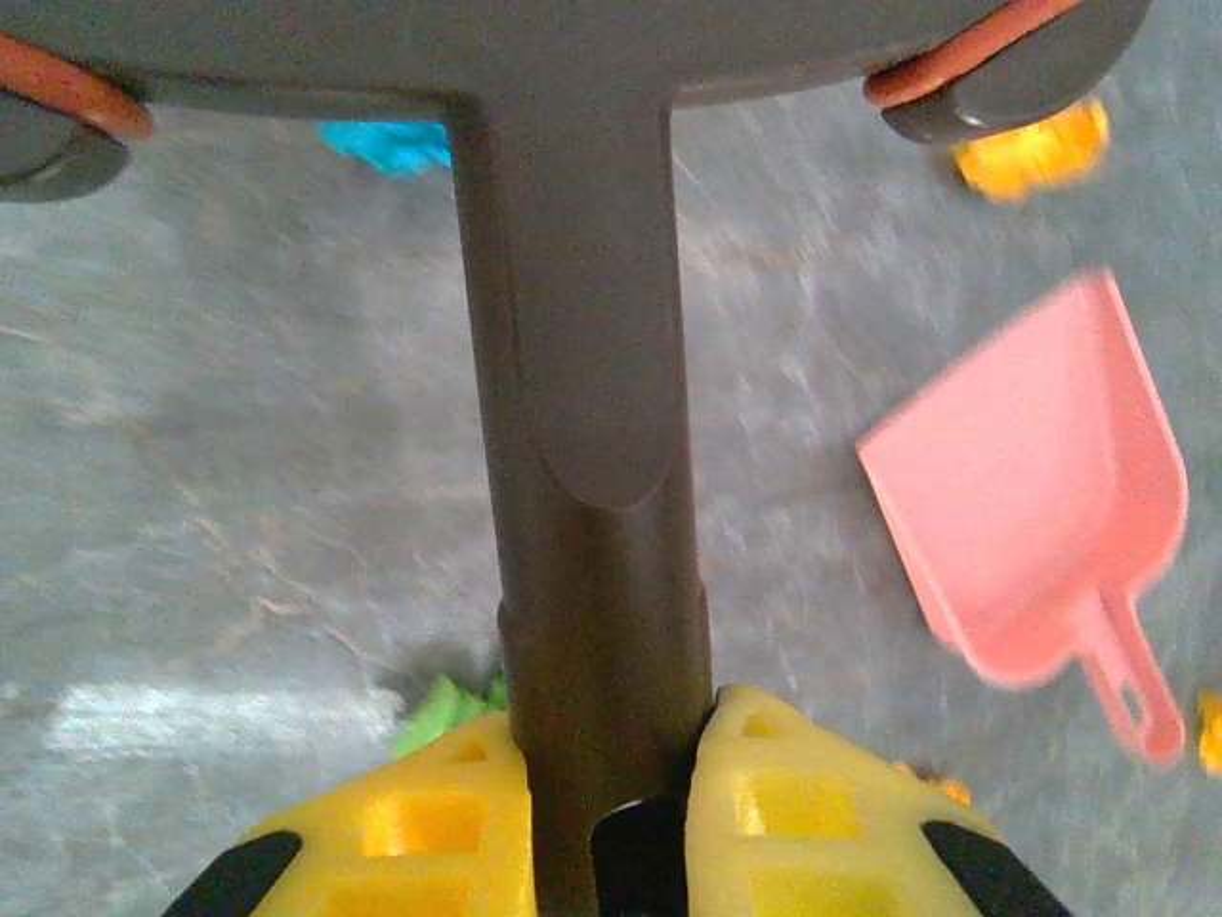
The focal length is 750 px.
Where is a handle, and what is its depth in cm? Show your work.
Location: (1127, 679)
Edge pixels: (1098, 694), (1158, 669)
Apparent span = √((1158 - 1098)² + (694 - 669)²) = 65 px
Physical span ≈ 2.9 cm
Distance from the camera = focal length × physical span / apparent span = 750 × 2.9 / 65 = 33.5 cm
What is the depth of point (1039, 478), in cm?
32.7
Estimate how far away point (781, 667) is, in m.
0.29
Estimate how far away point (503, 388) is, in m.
0.07
